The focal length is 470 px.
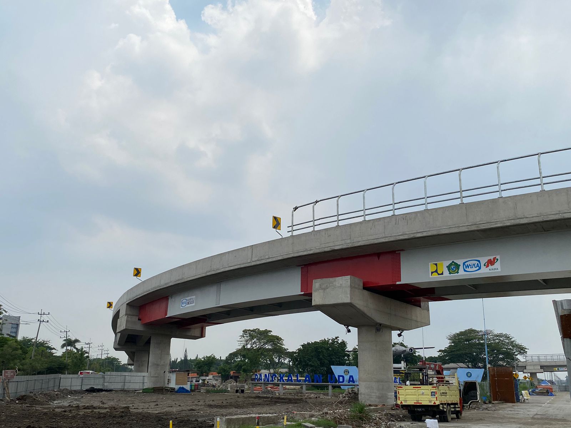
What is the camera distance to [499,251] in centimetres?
1888

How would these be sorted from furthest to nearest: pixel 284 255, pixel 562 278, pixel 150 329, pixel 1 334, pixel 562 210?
1. pixel 1 334
2. pixel 150 329
3. pixel 284 255
4. pixel 562 278
5. pixel 562 210

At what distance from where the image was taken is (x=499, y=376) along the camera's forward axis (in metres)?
40.6

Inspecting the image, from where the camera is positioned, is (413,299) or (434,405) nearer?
(434,405)

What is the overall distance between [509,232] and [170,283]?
21.9 metres

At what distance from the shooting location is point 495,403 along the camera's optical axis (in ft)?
121

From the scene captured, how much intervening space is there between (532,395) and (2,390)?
62973 millimetres

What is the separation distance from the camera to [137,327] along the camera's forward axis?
40562 mm

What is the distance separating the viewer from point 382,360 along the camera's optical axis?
2339cm

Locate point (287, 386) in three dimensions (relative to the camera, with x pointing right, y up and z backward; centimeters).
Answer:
(29, -2533, -6919)

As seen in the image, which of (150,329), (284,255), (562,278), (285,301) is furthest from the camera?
(150,329)

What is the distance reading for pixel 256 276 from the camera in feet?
89.0

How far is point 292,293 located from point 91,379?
115 ft

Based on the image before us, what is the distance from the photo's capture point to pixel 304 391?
156ft

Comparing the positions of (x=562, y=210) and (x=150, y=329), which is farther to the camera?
(x=150, y=329)

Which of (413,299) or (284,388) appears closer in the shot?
(413,299)

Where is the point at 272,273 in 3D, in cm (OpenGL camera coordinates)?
(-73, -334, -2636)

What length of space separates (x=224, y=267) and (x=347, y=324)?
7.75m

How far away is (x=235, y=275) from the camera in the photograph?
28125 mm

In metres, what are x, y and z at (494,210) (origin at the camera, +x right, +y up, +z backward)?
(7.98, 0.13, -18.00)

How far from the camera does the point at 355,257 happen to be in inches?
914

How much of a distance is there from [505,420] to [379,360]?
240 inches

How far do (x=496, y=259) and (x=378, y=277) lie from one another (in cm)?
537
